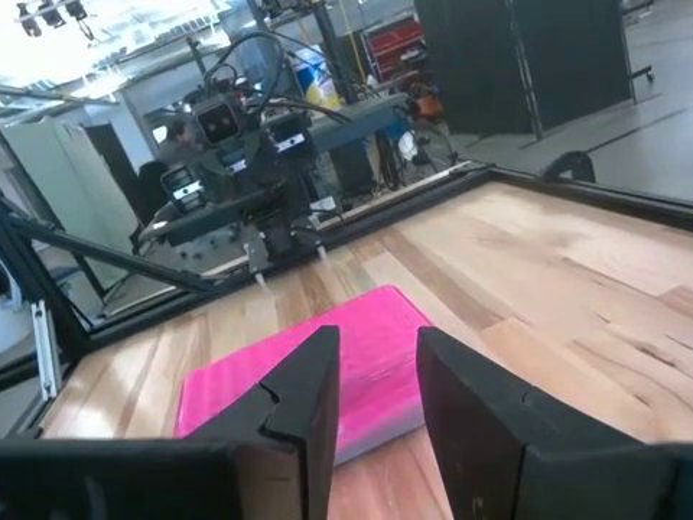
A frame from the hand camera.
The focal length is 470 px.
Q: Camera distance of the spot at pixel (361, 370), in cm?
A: 33.0cm
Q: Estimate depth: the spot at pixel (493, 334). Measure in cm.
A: 40.8cm
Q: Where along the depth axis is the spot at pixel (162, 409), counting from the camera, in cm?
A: 49.0cm
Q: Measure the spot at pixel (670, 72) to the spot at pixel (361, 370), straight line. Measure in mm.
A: 4931mm
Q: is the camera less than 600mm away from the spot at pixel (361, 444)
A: Yes
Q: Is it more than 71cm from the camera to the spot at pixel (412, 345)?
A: No
